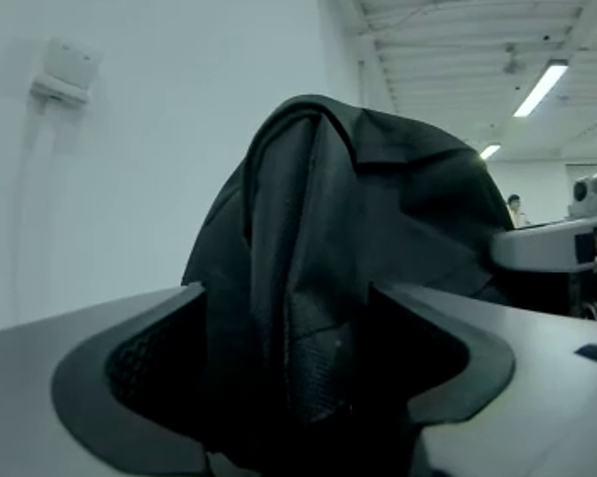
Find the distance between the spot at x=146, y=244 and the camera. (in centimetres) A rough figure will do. About 43cm from the camera.
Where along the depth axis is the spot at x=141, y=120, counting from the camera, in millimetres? I'd say 370mm.
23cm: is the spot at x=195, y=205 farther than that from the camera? Yes
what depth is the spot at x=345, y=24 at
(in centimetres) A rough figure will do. About 144cm.
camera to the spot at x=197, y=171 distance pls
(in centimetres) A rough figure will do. I'd estimate 52cm.
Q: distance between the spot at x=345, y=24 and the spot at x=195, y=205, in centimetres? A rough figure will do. About 184cm.
